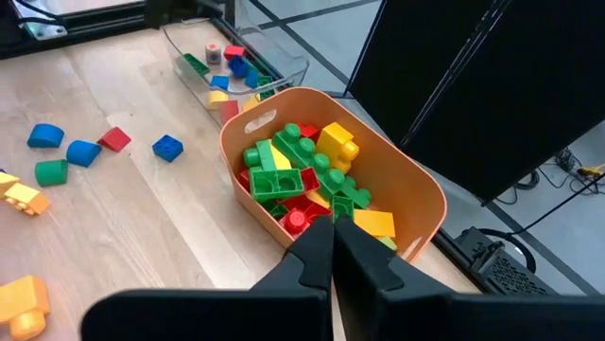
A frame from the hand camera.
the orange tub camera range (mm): 427
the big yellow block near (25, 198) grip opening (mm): 28
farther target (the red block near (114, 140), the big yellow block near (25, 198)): red block
